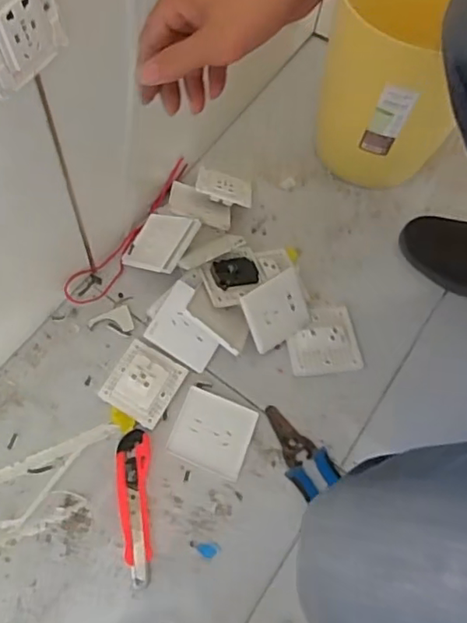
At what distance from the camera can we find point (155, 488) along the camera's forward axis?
68.2 cm

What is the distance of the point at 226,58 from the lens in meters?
0.363

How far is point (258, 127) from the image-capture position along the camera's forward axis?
2.814 feet

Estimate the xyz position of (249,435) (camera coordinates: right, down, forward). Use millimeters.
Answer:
(12, 140, 717)

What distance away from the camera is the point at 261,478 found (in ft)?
2.302

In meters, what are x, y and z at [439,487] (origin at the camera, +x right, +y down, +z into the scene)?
(0.127, 0.108, 0.410)

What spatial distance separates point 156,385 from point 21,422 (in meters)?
0.171

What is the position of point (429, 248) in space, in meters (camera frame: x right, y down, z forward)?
(0.252, -0.092, 0.804)

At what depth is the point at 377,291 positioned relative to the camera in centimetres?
80.6

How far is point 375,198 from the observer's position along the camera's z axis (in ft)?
2.863

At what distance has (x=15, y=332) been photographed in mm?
715

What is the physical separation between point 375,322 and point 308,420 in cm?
15.8

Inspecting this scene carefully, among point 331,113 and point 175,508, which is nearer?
point 175,508

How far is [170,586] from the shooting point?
2.129 feet

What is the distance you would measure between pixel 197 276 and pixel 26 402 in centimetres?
26.4

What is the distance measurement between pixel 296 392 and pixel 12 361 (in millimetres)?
358

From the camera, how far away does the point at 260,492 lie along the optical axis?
0.696m

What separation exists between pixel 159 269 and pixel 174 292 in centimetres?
4.4

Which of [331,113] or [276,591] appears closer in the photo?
[276,591]

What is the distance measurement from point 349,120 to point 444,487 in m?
0.530
